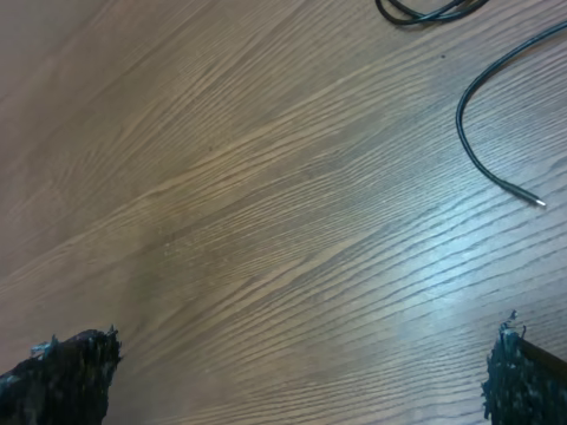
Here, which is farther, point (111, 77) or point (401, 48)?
point (111, 77)

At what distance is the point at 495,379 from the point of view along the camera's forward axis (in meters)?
0.091

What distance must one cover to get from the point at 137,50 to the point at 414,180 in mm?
478

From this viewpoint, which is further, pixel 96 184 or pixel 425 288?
pixel 96 184

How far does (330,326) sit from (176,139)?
318mm

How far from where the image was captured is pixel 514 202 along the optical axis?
0.980 feet

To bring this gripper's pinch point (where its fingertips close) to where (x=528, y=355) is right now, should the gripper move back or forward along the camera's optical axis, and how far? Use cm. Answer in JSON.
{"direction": "back", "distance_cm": 1.7}

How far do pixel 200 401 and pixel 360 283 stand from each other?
236 mm

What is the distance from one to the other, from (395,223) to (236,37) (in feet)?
1.041

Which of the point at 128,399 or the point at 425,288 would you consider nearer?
the point at 425,288

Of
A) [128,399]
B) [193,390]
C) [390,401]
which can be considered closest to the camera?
[390,401]

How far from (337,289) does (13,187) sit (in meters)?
0.676

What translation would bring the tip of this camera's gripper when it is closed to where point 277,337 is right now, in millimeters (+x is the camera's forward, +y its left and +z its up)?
(303, 12, -95)

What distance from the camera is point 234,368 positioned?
42.0 cm

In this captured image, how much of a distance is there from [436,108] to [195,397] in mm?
403

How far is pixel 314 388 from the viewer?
36.8 cm

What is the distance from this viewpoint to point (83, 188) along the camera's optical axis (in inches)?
24.36

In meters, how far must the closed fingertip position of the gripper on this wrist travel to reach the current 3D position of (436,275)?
0.262

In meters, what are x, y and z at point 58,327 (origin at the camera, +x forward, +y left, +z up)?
(0.600, 0.341, -0.175)

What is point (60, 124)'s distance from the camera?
0.683 meters

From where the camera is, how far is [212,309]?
44.8cm

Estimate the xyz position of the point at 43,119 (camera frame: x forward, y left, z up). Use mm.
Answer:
(718, 436, 169)

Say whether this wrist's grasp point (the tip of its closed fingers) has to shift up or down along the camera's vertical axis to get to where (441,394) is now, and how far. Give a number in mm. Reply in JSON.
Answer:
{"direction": "down", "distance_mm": 116}

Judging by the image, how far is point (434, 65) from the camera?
0.350 meters

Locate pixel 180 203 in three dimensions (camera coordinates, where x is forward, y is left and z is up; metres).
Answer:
(0.500, 0.131, 0.011)

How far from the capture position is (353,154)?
0.381m

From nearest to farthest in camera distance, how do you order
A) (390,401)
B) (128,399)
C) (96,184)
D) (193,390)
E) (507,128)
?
(507,128)
(390,401)
(193,390)
(128,399)
(96,184)
